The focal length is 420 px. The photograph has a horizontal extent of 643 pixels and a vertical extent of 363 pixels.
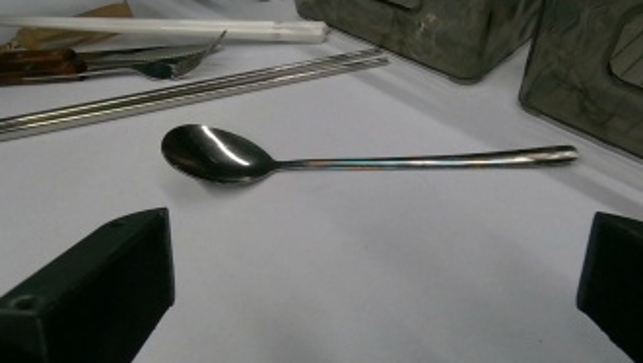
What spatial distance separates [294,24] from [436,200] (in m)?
0.169

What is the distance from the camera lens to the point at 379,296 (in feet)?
0.489

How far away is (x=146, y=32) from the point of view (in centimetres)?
30.4

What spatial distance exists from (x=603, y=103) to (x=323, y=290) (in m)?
0.141

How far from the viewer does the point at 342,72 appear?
247mm

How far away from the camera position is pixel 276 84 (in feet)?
0.814

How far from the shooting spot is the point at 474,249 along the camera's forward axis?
15.6 centimetres

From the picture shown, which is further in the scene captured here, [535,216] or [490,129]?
[490,129]

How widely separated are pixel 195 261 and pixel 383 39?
0.540 feet

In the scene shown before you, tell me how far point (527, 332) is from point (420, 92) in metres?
0.133

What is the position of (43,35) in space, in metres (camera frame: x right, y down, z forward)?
(-0.205, -0.108, 0.317)

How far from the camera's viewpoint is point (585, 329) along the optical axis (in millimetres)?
130

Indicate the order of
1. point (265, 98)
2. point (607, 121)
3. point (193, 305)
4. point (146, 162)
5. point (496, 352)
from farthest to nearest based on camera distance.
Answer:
1. point (265, 98)
2. point (146, 162)
3. point (607, 121)
4. point (193, 305)
5. point (496, 352)

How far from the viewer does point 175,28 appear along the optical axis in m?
0.301

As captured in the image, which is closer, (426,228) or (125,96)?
(426,228)

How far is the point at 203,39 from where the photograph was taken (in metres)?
0.299

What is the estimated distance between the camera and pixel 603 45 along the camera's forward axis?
164mm

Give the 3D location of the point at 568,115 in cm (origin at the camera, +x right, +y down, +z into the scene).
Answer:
(11.2, -3.0, 18.9)

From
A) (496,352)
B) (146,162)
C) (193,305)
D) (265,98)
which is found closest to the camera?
(496,352)

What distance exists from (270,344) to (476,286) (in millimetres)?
74

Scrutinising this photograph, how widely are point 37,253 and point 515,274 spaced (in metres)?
0.198

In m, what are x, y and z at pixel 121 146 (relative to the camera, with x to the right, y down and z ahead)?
(-0.108, -0.019, 0.230)

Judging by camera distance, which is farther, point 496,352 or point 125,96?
point 125,96
